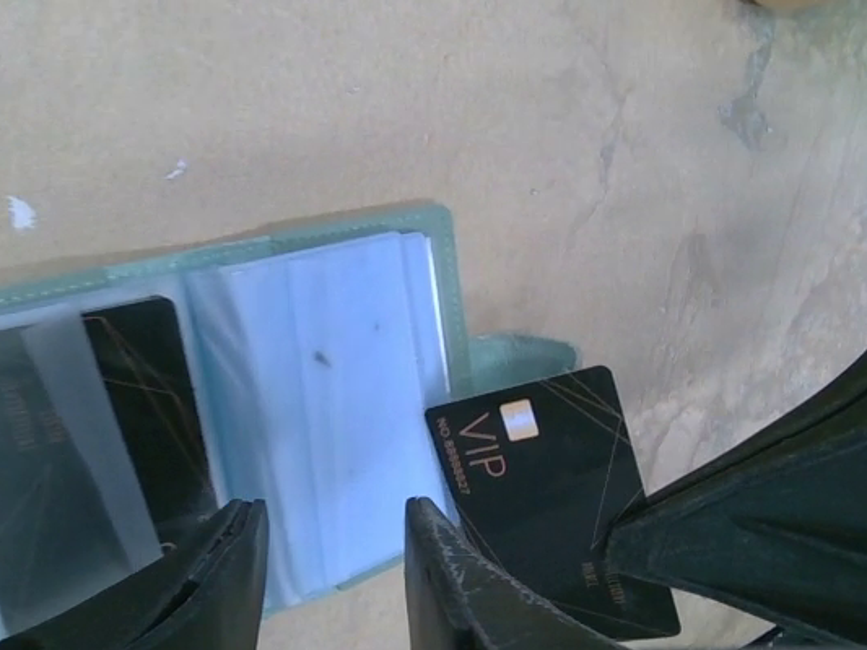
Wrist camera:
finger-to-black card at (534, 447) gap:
7 centimeters
